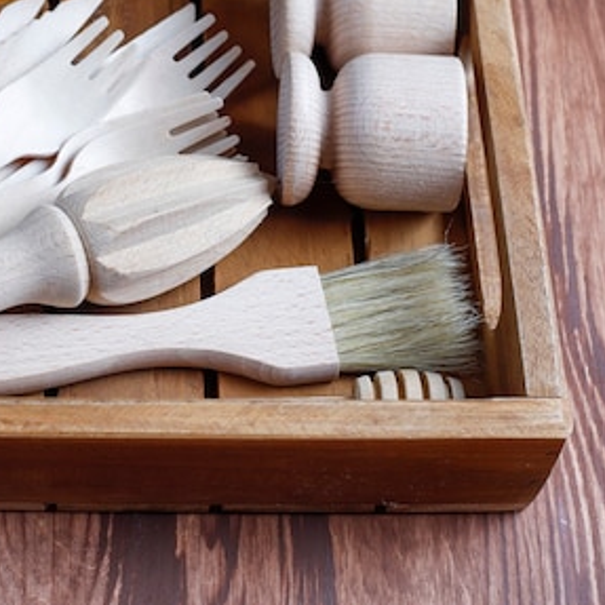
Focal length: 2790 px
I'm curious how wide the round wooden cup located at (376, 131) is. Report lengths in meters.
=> 0.051 m
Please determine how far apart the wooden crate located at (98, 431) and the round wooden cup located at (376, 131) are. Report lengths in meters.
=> 0.145 m
